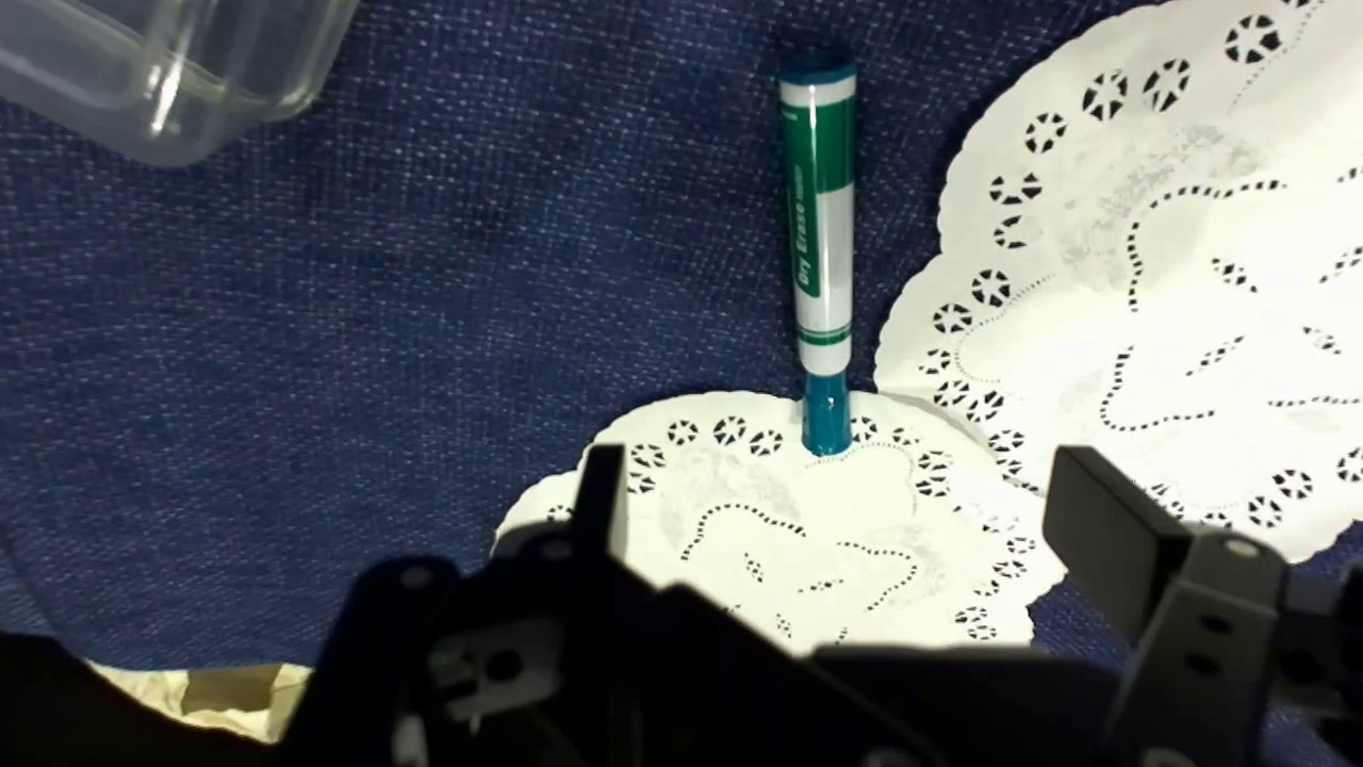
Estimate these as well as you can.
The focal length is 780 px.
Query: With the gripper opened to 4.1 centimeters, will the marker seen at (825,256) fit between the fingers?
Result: yes
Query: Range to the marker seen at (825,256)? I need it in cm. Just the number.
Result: 22.5
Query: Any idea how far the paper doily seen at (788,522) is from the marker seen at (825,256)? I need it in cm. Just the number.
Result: 12.9
